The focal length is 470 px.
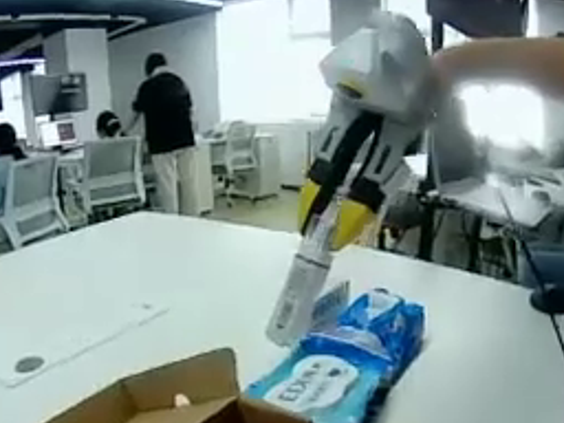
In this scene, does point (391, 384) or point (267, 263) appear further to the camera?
point (267, 263)

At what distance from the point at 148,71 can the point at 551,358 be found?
11.527 feet

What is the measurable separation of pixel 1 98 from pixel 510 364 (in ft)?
11.206

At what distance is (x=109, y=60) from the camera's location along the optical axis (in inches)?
239.24

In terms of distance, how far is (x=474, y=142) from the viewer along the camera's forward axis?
1.262m

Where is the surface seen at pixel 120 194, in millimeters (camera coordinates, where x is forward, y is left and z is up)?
(3341, 1192, 158)

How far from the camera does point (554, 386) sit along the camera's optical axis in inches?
18.87

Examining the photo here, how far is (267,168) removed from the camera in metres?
5.018

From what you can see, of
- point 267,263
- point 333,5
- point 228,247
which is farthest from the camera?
point 333,5

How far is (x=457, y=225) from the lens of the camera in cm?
200.2

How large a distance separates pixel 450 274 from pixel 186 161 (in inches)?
126.94

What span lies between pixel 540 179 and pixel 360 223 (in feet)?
5.509

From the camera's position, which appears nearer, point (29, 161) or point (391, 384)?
point (391, 384)

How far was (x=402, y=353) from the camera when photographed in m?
0.524

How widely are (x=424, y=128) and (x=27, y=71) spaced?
265.48 inches

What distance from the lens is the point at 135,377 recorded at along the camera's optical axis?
401 mm

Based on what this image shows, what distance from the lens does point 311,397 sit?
39.2cm

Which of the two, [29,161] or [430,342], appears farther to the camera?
[29,161]

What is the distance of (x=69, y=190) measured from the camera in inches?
127.74

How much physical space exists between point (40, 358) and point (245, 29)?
524.7cm

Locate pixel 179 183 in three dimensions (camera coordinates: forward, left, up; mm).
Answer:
(3874, 851, 248)

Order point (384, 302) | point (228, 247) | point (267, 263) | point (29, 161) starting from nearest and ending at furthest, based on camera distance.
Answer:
point (384, 302)
point (267, 263)
point (228, 247)
point (29, 161)

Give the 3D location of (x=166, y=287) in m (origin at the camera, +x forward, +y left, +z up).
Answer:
(0.766, 0.197, -0.127)
